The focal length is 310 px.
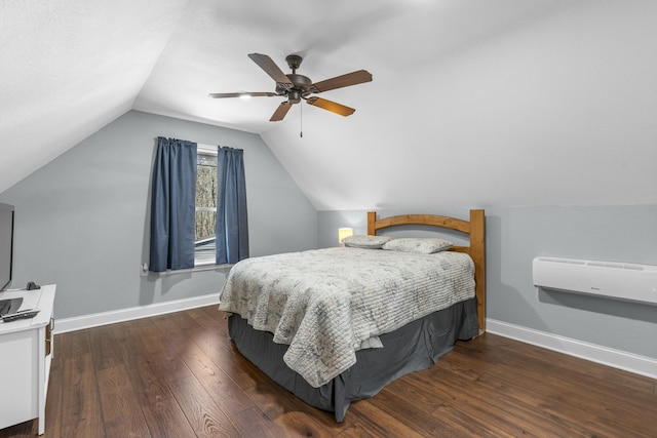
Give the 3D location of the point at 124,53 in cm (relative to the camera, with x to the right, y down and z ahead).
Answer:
(-124, -101, 186)

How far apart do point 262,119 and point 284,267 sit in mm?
2300

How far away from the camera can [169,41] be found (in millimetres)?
2250

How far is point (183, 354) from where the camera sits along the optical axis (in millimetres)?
2754

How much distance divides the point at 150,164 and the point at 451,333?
3.93 m

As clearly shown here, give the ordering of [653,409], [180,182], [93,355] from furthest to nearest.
[180,182] > [93,355] > [653,409]

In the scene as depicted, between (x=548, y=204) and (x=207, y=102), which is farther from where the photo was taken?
(x=207, y=102)

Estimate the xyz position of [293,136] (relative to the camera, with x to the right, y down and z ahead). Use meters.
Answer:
(-0.50, -1.16, 4.32)

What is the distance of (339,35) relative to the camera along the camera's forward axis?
2145 millimetres

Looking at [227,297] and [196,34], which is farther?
[227,297]

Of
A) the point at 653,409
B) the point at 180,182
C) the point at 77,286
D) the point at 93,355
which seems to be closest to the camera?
the point at 653,409

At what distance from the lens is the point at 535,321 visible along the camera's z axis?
2.94 metres

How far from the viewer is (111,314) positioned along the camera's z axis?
11.6 ft

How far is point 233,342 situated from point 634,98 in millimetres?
3657

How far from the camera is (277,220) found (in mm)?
5035

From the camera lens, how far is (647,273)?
2.24m

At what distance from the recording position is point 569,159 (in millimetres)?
2482

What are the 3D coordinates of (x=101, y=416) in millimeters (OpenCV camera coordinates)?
(-1421, 1238, 1909)

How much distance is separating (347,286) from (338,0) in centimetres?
176

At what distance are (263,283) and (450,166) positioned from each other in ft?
7.31

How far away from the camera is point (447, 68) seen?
245 cm

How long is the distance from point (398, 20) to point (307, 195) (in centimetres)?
365
